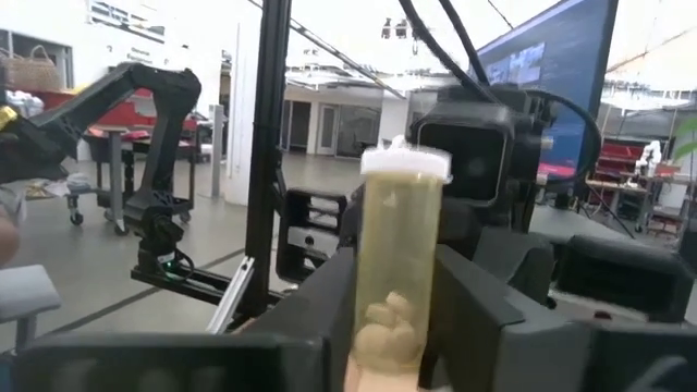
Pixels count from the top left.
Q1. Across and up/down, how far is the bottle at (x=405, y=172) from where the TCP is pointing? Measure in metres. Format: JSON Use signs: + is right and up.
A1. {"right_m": 0.005, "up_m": 0.028}

